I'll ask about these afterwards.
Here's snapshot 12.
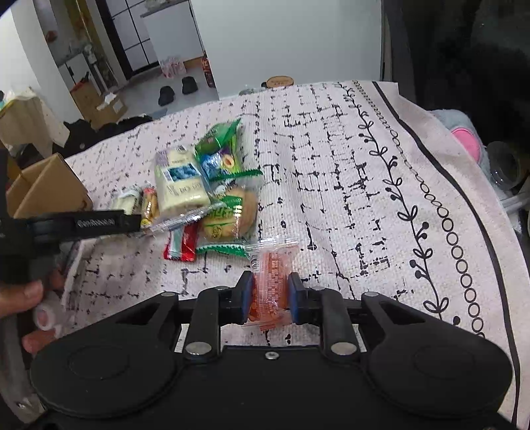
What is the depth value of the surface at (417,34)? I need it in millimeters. 175 millimetres
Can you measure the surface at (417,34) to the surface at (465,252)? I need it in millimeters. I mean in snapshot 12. 226 millimetres
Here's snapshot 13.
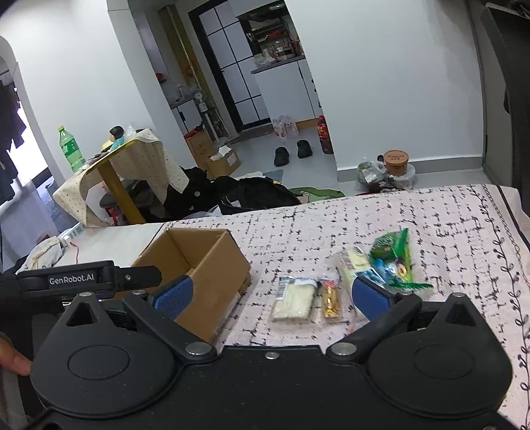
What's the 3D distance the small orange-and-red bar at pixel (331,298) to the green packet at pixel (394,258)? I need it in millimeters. 91 millimetres
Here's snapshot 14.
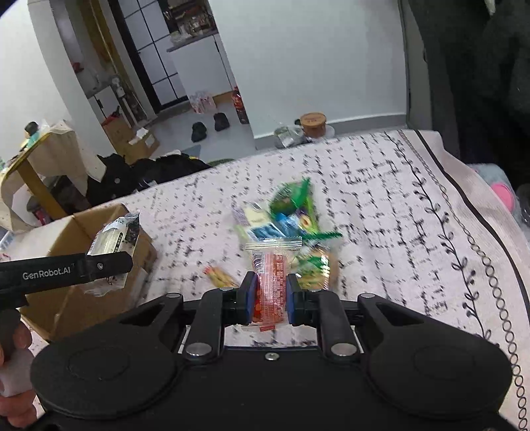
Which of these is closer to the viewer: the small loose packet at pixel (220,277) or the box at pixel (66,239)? The small loose packet
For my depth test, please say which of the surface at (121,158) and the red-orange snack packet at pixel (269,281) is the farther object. The surface at (121,158)
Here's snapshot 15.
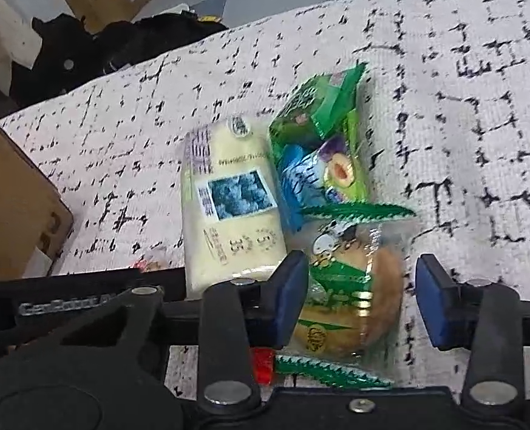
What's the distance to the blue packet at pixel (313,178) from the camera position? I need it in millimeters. 207 millimetres
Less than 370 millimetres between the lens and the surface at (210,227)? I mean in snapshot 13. No
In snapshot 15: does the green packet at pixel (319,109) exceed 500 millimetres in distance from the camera No
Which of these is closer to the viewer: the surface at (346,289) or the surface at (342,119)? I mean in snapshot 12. The surface at (346,289)
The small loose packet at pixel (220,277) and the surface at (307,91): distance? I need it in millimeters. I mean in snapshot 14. 1194 millimetres
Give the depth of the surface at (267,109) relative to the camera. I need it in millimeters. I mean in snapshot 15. 288 millimetres
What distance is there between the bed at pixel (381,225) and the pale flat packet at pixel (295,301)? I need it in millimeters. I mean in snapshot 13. 179 millimetres
